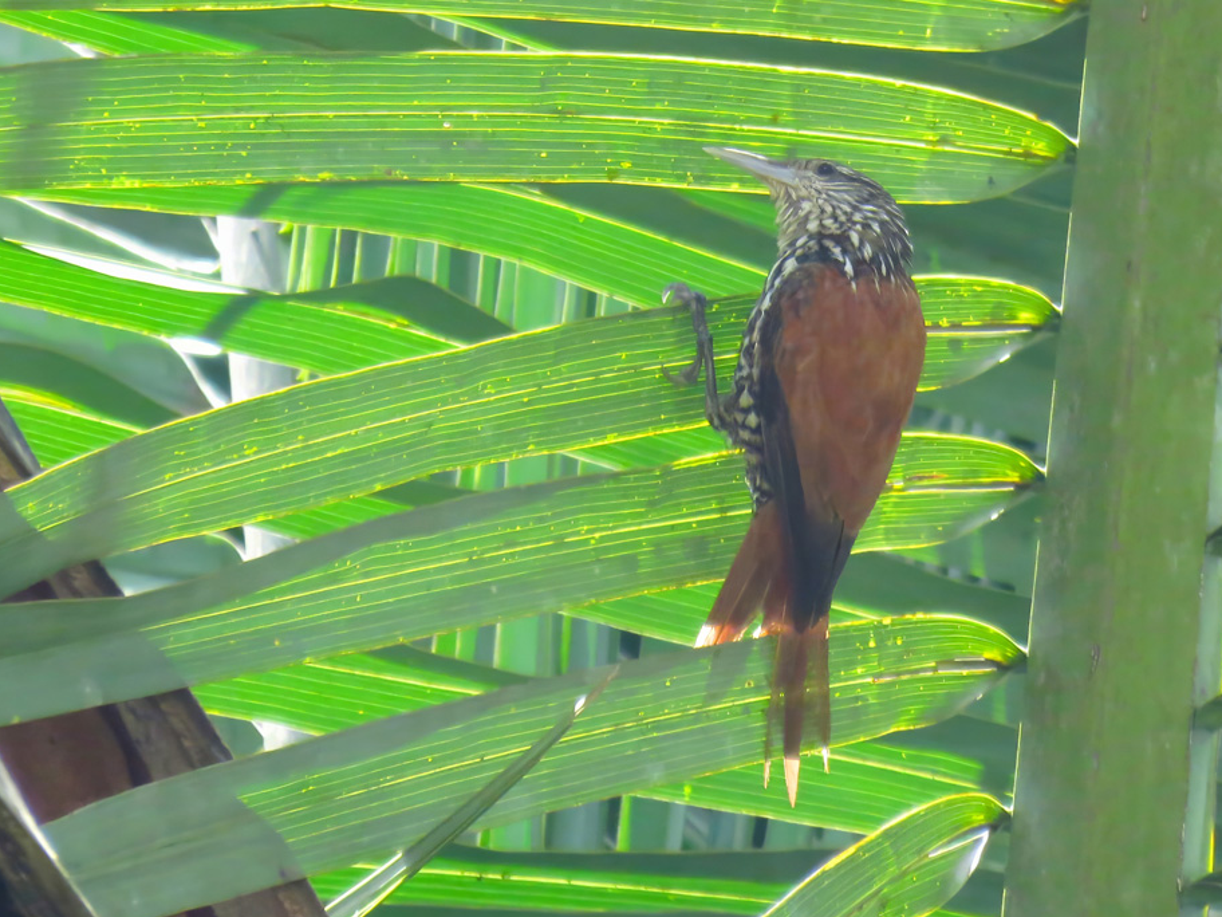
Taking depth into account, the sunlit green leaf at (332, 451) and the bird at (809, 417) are 17 centimetres apart.
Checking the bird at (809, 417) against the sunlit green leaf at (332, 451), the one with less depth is the sunlit green leaf.
